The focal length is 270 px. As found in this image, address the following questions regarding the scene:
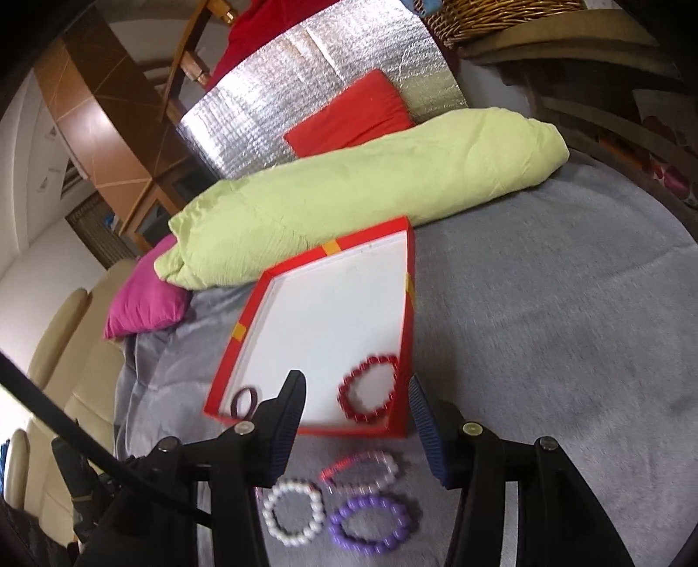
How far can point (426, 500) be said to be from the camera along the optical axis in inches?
5.63

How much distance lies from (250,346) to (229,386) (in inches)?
2.71

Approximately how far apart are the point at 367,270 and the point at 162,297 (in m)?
0.589

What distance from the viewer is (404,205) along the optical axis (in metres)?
0.323

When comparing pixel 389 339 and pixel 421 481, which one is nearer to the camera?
pixel 421 481

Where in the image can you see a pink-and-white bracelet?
[362, 469]

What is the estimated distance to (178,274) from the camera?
553 millimetres

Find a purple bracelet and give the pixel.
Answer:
(371, 524)

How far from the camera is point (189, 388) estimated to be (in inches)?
16.35

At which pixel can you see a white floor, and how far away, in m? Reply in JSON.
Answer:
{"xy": [244, 345], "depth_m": 0.382}

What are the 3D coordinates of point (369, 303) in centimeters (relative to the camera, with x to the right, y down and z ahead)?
(1.8, -0.4, 29.9)

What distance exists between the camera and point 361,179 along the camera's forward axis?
32.9 cm

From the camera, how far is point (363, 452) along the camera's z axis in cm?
19.2

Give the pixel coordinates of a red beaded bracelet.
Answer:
[371,388]

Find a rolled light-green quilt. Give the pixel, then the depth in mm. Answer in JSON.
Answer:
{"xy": [362, 192], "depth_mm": 331}

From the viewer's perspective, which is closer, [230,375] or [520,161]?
[520,161]

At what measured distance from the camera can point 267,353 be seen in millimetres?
340

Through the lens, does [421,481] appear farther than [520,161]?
No

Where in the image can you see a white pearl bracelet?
(295, 513)

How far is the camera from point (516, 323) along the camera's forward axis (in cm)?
19.7

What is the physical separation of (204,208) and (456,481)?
2.279 ft

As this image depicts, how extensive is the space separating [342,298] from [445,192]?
0.187m

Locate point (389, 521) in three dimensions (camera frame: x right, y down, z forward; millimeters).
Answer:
(25, 151, 143)
